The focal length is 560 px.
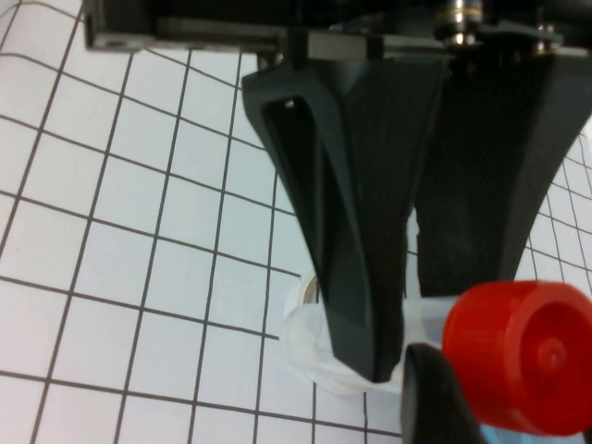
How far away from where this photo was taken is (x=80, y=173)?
35.3 centimetres

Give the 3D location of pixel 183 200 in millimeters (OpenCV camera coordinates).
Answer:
(-72, -19, 381)

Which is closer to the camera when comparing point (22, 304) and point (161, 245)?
point (22, 304)

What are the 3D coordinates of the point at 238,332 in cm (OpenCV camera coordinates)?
(-3.3, 6.9, 36.7)

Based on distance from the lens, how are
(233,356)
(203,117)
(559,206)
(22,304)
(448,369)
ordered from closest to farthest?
(448,369) → (22,304) → (233,356) → (203,117) → (559,206)

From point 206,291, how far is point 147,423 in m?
0.089

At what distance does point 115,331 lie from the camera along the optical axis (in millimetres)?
328

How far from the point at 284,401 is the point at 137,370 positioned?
9.7 cm

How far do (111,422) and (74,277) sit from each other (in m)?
0.086

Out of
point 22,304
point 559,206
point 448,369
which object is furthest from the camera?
point 559,206

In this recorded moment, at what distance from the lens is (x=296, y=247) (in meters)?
0.412

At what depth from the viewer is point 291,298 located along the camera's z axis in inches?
15.50

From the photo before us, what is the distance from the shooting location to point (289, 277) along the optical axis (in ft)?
1.315

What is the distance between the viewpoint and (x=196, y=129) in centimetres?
40.9

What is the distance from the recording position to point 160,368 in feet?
1.086

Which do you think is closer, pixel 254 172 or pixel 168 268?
pixel 168 268

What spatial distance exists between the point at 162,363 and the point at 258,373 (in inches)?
2.51

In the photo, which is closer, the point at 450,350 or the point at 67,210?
the point at 450,350

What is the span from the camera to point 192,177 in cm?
39.2

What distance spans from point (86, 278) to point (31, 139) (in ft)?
0.309

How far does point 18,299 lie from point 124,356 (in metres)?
0.066

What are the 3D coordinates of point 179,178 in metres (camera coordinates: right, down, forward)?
(-0.075, -0.035, 0.387)

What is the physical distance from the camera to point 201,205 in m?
0.387
